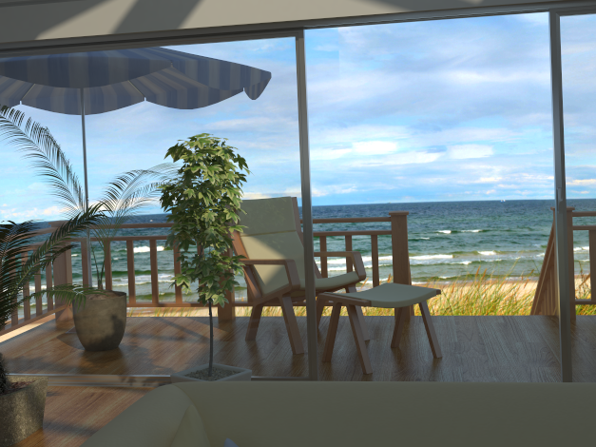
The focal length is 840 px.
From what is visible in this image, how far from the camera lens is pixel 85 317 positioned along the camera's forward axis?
490 cm

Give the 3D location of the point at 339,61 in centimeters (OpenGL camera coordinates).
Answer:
(54, 211, -1093)

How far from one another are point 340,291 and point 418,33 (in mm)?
3498

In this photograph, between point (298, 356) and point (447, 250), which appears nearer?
point (298, 356)

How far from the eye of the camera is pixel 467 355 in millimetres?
5346

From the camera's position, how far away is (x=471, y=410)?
2161mm

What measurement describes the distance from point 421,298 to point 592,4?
1.95 metres

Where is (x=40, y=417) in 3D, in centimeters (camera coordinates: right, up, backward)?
(-126, -94, -411)

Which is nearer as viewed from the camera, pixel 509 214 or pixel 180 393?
pixel 180 393

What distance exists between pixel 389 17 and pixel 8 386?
8.75ft

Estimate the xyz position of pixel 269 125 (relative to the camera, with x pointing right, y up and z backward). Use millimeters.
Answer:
(-158, 545, -4645)

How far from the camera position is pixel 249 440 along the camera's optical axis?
2185 millimetres

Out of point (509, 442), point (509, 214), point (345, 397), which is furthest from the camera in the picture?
point (509, 214)

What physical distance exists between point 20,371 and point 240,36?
2.36 m

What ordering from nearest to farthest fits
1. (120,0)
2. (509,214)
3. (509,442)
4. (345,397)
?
(509,442) < (345,397) < (120,0) < (509,214)

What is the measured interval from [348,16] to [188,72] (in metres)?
0.95

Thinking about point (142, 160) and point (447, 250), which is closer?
point (142, 160)

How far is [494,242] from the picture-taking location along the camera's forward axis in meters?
10.9

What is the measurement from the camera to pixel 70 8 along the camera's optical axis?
464 centimetres

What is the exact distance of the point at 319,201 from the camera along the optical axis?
11.1 meters

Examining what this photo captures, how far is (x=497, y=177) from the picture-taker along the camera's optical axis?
10.9 meters

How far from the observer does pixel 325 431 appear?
2171 mm

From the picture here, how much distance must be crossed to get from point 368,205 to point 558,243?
22.0ft
